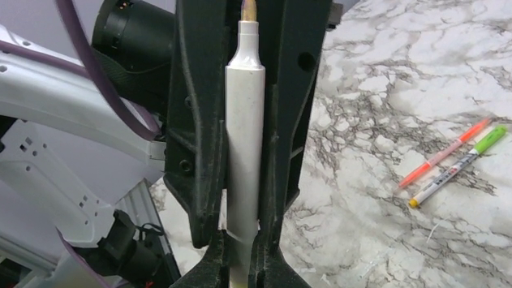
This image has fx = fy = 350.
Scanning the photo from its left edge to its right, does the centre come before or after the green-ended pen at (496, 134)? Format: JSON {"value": "before"}
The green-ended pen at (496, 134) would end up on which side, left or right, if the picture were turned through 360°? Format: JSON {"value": "right"}
